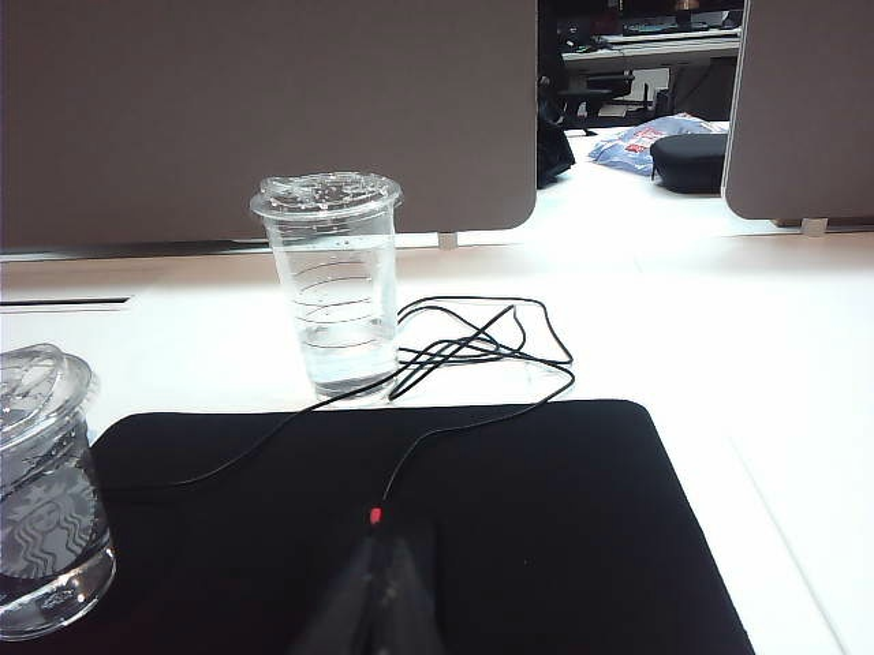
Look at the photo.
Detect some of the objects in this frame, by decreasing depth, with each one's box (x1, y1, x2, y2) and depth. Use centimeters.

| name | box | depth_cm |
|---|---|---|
| plastic bag | [590, 113, 727, 176] | 100.2 |
| black case | [650, 134, 728, 194] | 82.6 |
| gray desk divider | [0, 0, 535, 252] | 67.1 |
| gray desk divider | [724, 0, 874, 233] | 63.1 |
| thin black cable | [102, 295, 575, 502] | 49.9 |
| clear plastic cup | [250, 172, 401, 397] | 37.1 |
| black mat | [14, 401, 752, 655] | 31.4 |
| clear plastic cup | [0, 344, 116, 641] | 27.0 |

